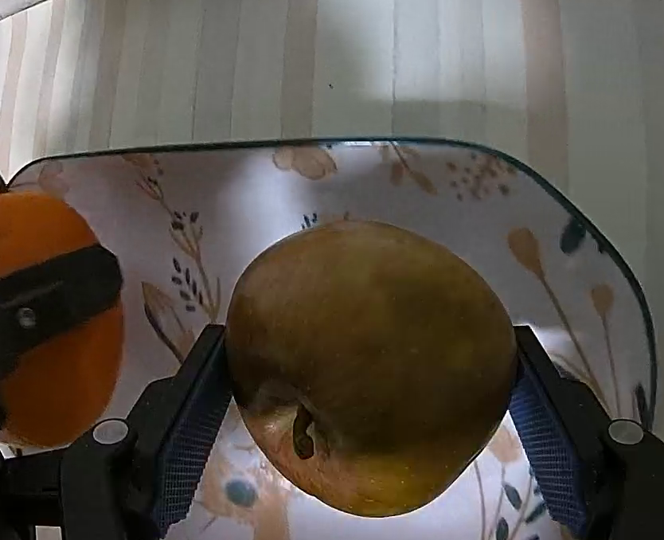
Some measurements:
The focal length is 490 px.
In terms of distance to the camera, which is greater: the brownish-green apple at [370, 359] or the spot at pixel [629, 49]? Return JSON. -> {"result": "spot at pixel [629, 49]"}
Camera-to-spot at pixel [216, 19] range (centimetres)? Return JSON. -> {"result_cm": 17.1}
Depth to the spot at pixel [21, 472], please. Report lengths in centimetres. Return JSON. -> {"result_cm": 7.0}
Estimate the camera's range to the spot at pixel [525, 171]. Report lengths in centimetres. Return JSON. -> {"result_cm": 11.7}
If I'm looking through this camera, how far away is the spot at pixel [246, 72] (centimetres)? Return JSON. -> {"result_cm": 16.9}
